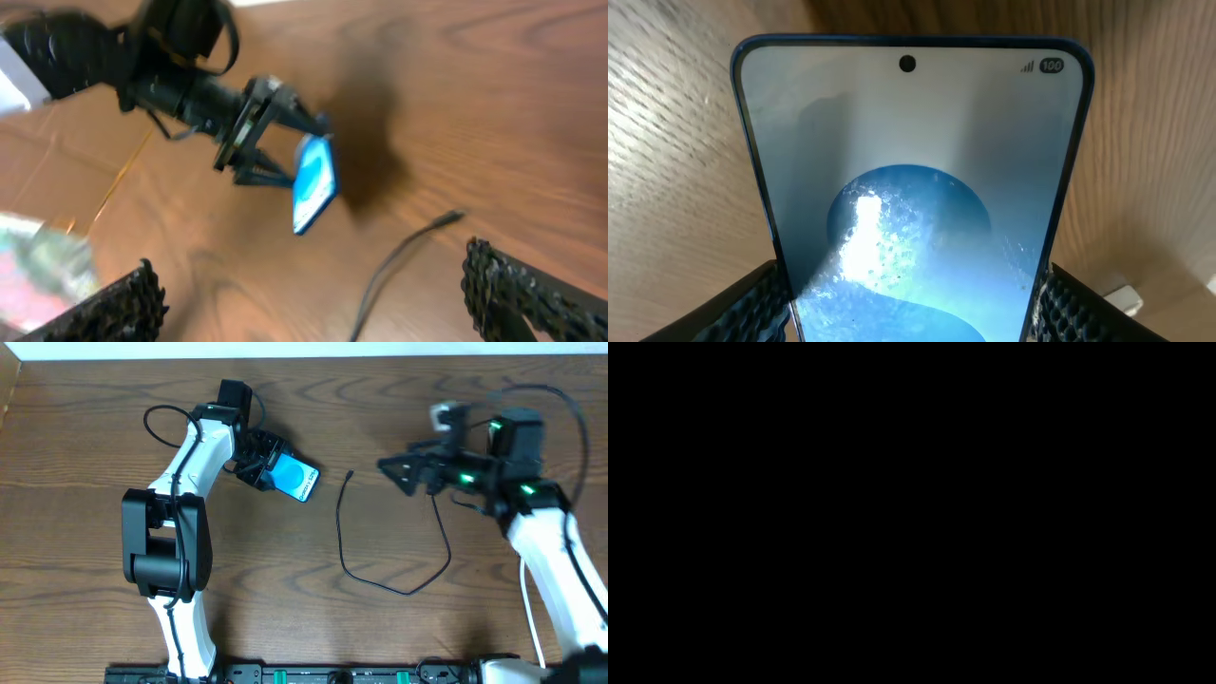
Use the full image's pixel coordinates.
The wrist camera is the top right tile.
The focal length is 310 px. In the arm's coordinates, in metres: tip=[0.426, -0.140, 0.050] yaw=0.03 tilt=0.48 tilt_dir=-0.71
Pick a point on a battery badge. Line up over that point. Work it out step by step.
Battery badge: pixel (1052, 66)
Where the gripper would land: (911, 280)
Offset right in the image ~ 0.031 m
Offset up in the image ~ 0.063 m
Image right, in the arm's axes = (cos(yaw), sin(yaw)) = (cos(0.03), sin(0.03)) = (1.000, 0.030)
Image up, in the arm's axes = (-sin(yaw), cos(yaw)) = (-0.030, 1.000)
Move = offset right * image right + offset up * image up = 0.031 * (1.000, 0.030) + 0.063 * (-0.030, 1.000) = (0.029, 0.064) m
New position = tip + move = (0.426, -0.140) + (0.029, 0.064) = (0.455, -0.076) m
Distance to move = sqrt(0.029**2 + 0.064**2) = 0.070 m
Lined up before the move (within 0.02 m)? 0.070 >= 0.02, so no
